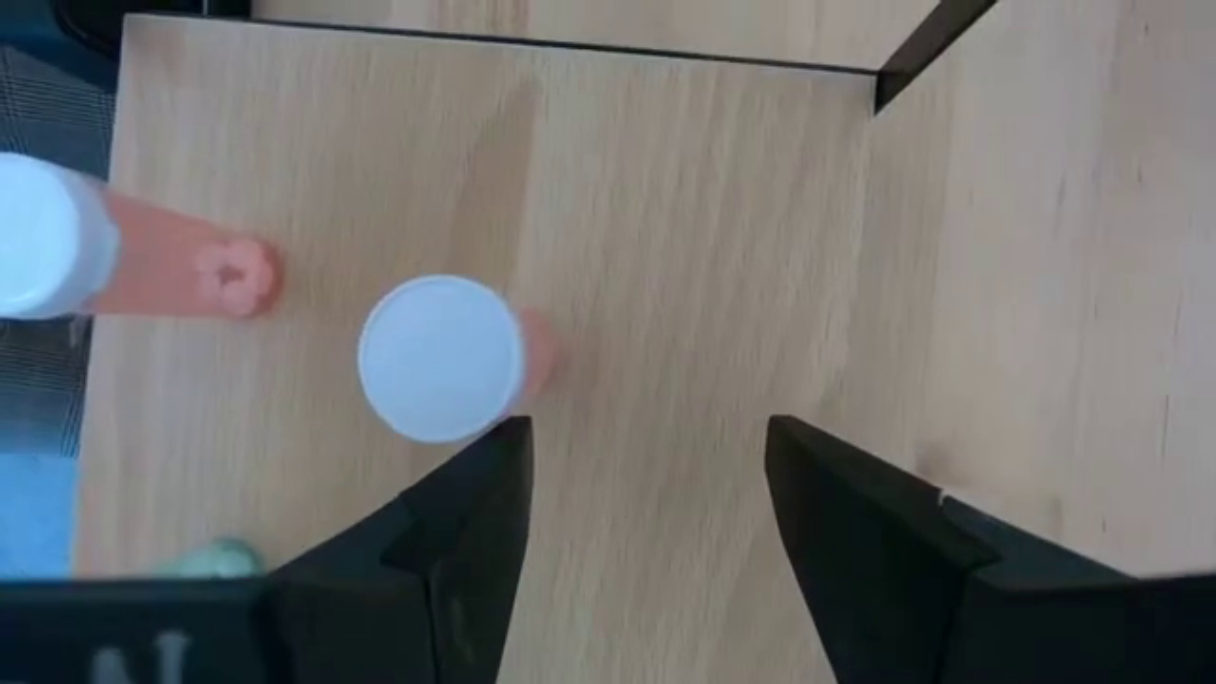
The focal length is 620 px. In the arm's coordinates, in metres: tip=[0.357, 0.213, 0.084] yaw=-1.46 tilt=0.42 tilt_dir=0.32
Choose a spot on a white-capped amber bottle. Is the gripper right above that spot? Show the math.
White-capped amber bottle: at (443, 358)
Spot straight below the gripper: (669, 424)
Error right in the image ≈ -0.036 m
Error up in the image ≈ 0.015 m
Image right, in the arm's axes = (cos(yaw), sin(yaw)) = (cos(-1.46), sin(-1.46)) = (0.111, -0.994)
Image up, in the arm's axes = (-sin(yaw), cos(yaw)) = (0.994, 0.111)
Move = error right * image right + error up * image up = -0.036 * (0.111, -0.994) + 0.015 * (0.994, 0.111) = (0.011, 0.037) m
Goal = tip + move = (0.357, 0.213) + (0.011, 0.037) = (0.368, 0.250) m
Distance to move = sqrt(0.011^2 + 0.037^2) = 0.039 m
Lined up (within 0.02 m)? 0.039 >= 0.02, so no
